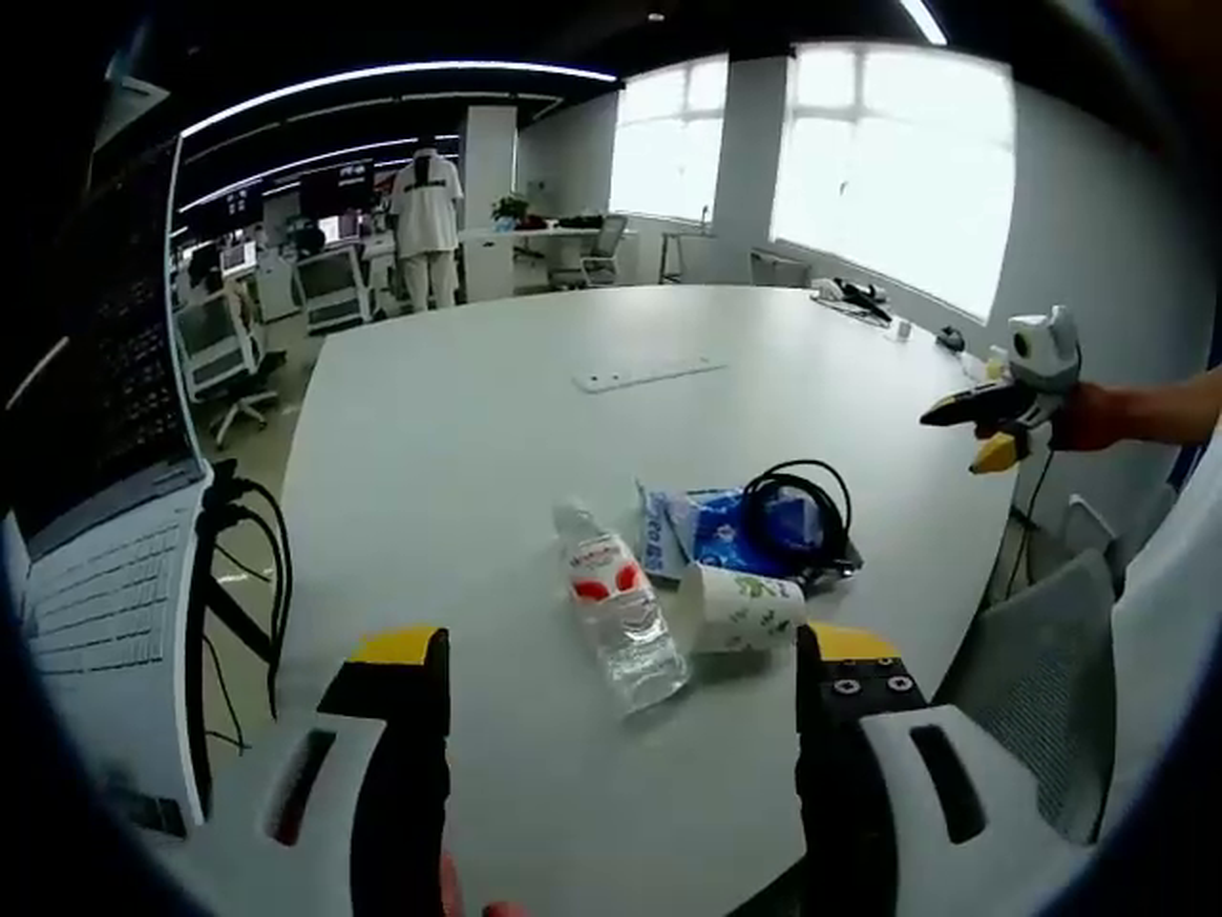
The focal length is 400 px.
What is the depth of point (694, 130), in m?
2.839
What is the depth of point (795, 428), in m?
0.556
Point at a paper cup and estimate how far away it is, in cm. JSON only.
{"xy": [728, 610], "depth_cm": 23.7}
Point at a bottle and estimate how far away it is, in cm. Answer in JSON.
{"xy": [613, 593], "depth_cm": 25.4}
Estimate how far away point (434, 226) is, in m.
2.103
